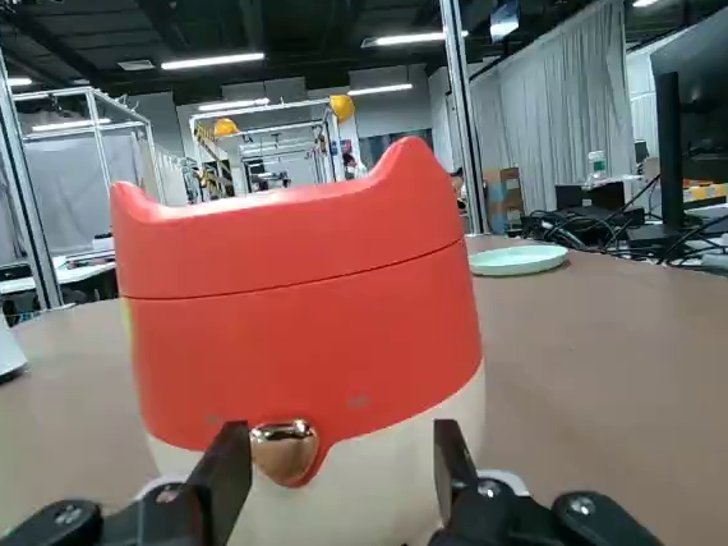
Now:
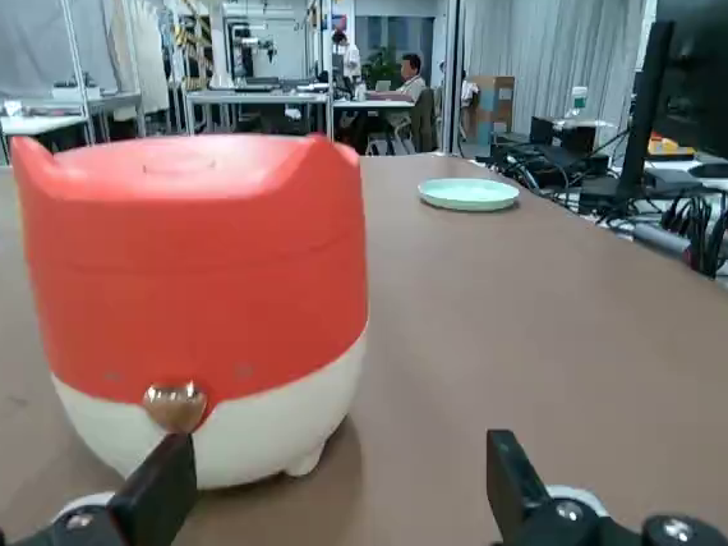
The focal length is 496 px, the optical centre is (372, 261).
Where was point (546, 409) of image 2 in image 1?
[698, 435]
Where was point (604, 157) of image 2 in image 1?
[639, 209]
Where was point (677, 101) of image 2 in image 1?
[700, 143]
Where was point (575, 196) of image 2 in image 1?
[624, 246]
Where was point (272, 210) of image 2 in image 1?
[400, 205]
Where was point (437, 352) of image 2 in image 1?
[546, 398]
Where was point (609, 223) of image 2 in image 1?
[670, 262]
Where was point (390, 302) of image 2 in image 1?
hidden
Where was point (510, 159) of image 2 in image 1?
[545, 225]
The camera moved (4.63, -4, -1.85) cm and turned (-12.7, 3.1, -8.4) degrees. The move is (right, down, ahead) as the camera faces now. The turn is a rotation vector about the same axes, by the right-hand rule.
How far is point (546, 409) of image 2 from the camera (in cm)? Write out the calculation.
In image 1: (698, 435)
Lens distortion: small
Corrected for the turn = (698, 435) rotated by (12.7, -3.1, 8.4) degrees = (625, 355)
Parallax in x = 625 - 546 = 79 px
Pixels from centre = 625 - 372 = 253 px
Depth = (focal length * move right - pixels from centre * move ahead) / parallax = (496 * 4.63 - 253 * (-1.85)) / 79 = (2296.48 - (-468.05)) / 79 = 2764.53 / 79 = 35.0 cm
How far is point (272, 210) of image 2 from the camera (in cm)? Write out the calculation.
In image 1: (400, 205)
Lens distortion: small
Corrected for the turn = (400, 205) rotated by (12.7, -3.1, 8.4) degrees = (390, 93)
Parallax in x = 390 - 272 = 118 px
Pixels from centre = 390 - 372 = 18 px
Depth = (focal length * move right - pixels from centre * move ahead) / parallax = (496 * 4.63 - 18 * (-1.85)) / 118 = (2296.48 - (-33.3)) / 118 = 2329.78 / 118 = 19.7 cm
